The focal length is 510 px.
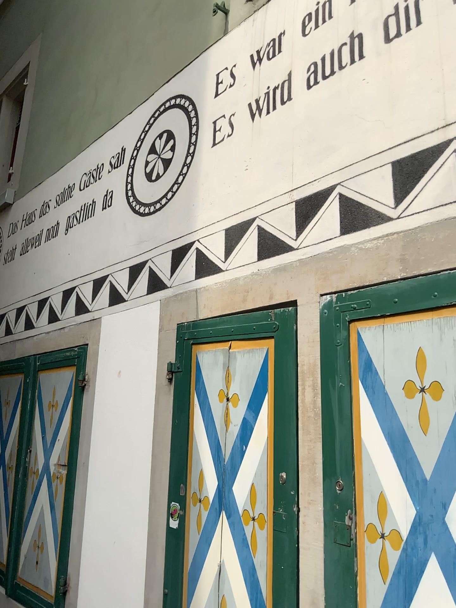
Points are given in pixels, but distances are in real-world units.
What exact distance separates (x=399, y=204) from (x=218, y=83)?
1329 millimetres

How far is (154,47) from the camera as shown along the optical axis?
125 inches

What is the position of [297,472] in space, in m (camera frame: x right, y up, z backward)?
(0.24, -0.60, -1.73)

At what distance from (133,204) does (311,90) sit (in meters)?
1.35

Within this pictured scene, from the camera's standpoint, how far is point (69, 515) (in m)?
2.89

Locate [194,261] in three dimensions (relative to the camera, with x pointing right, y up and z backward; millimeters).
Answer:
(-153, 171, -2396)

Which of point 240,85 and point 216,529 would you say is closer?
point 216,529

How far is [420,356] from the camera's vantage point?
1478mm

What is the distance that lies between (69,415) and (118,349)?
25.7 inches

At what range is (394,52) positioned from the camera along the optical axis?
1.72 meters

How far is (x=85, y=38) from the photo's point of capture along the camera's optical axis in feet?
13.8

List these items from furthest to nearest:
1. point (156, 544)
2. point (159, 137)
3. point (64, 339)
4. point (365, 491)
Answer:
point (64, 339) > point (159, 137) > point (156, 544) > point (365, 491)

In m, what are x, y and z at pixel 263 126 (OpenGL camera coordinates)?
(0.16, 0.74, -2.18)

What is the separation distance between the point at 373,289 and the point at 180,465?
1228mm

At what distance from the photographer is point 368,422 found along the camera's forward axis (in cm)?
157

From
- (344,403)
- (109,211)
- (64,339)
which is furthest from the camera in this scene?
(64,339)

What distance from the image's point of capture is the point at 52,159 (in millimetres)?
4355

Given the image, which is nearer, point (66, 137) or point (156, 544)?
point (156, 544)

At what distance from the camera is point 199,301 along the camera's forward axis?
2.33 meters

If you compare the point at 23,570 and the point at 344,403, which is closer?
the point at 344,403

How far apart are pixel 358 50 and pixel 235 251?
901 mm

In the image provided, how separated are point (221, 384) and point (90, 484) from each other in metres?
1.22

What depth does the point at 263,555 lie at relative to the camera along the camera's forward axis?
5.91 ft
